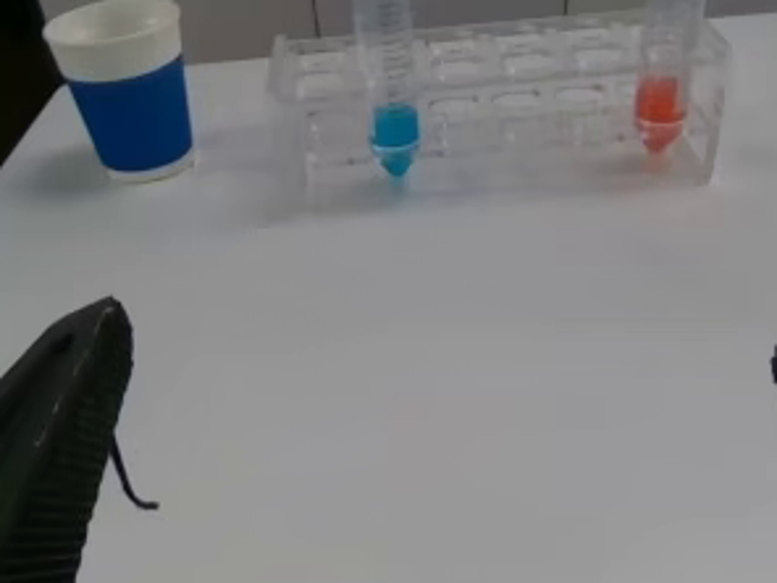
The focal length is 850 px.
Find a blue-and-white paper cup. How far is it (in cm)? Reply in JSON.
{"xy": [116, 48], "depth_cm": 46.6}
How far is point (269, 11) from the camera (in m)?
1.32
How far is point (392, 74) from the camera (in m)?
0.45
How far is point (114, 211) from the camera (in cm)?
49.8
